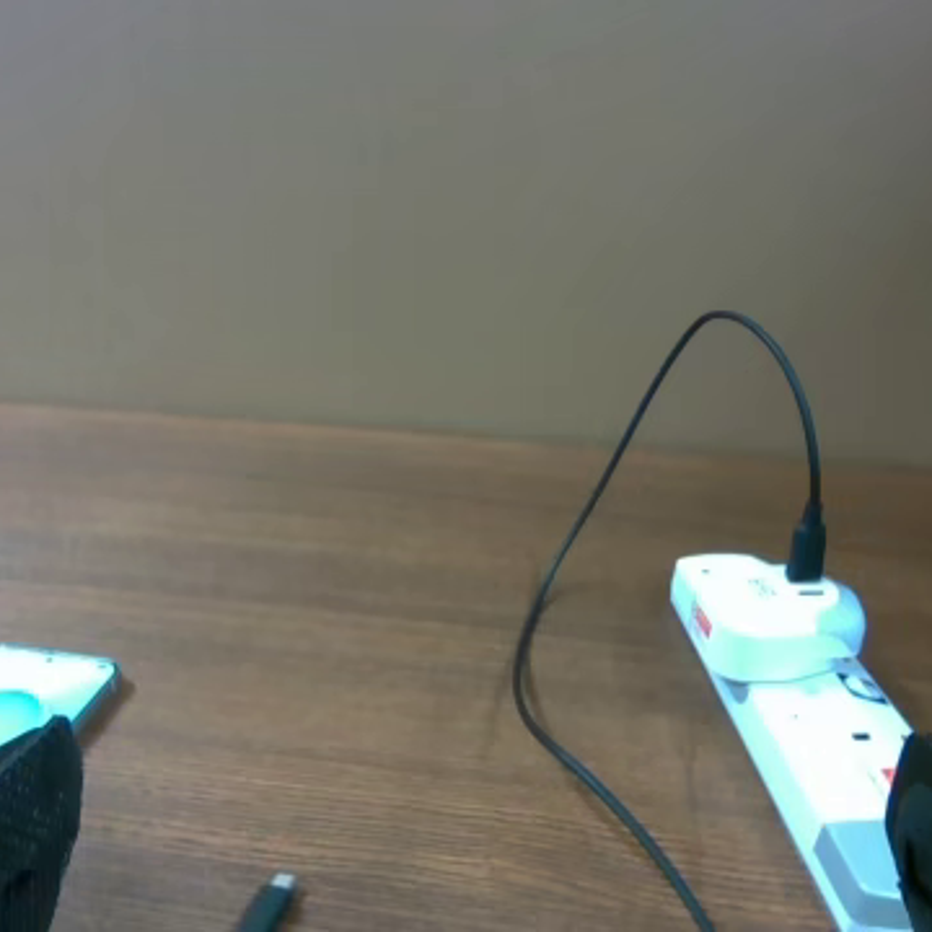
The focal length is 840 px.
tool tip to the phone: 0.339 m.
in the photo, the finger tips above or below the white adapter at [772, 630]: Below.
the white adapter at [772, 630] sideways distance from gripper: Right by 0.119 m.
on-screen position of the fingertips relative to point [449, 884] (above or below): Above.
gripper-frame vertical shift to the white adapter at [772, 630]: Down by 0.140 m.
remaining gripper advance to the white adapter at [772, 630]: 0.222 m.
